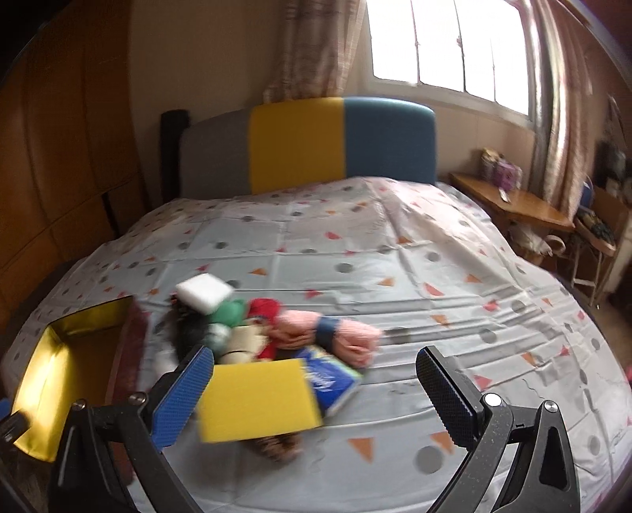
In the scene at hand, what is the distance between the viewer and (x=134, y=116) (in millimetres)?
938

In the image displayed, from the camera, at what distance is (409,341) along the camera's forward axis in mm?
291

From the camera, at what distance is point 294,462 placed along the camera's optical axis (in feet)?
0.587

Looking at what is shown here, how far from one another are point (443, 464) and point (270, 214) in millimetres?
648

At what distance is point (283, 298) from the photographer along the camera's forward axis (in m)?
0.370

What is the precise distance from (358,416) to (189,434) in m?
0.182

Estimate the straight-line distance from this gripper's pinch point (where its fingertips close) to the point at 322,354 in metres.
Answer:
0.139

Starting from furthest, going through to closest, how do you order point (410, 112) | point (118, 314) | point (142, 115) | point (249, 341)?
point (142, 115)
point (410, 112)
point (118, 314)
point (249, 341)

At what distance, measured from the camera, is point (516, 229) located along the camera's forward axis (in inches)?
29.72

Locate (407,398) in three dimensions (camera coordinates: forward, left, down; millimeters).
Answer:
(229, -103, 135)

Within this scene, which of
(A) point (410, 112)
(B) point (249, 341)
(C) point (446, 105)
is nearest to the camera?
(B) point (249, 341)

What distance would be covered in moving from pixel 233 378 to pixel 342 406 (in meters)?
0.119

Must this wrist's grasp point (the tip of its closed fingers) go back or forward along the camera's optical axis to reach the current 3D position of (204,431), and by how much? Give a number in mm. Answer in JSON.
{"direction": "forward", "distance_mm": 21}

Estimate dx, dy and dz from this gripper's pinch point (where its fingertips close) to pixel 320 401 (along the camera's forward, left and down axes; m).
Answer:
(0.084, -0.005, 0.085)

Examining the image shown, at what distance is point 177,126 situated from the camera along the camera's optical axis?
2.966ft

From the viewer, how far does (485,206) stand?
0.727 metres

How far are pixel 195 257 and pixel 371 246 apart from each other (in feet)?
1.223

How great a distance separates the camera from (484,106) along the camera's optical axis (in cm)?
82.1

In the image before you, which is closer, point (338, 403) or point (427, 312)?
point (338, 403)

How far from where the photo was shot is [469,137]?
36.62 inches

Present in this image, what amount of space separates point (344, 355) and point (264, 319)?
0.364 feet

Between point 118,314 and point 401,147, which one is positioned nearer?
point 118,314

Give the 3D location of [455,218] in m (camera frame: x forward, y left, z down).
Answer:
(0.508, -0.344, -0.139)

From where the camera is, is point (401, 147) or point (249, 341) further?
point (401, 147)

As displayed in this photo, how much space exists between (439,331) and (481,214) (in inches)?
21.46

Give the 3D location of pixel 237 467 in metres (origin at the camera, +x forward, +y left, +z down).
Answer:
(0.170, 0.073, 0.184)

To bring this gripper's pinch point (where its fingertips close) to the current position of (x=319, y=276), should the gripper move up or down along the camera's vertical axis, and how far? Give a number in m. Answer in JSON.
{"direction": "up", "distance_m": 0.035}
